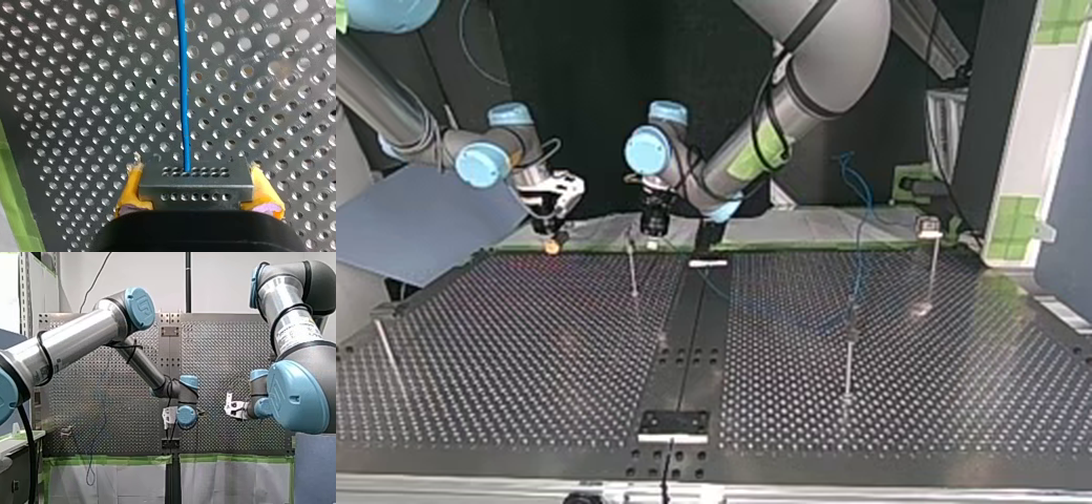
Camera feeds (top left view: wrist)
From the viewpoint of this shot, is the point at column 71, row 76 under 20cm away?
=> No
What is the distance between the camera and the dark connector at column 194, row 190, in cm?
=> Approx. 11.0cm
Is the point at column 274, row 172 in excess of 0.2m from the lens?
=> Yes
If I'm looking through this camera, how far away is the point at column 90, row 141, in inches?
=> Approx. 12.3in
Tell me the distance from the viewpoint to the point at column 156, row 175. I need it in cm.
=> Approx. 11.7cm
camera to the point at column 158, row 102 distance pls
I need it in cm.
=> Approx. 27.4cm
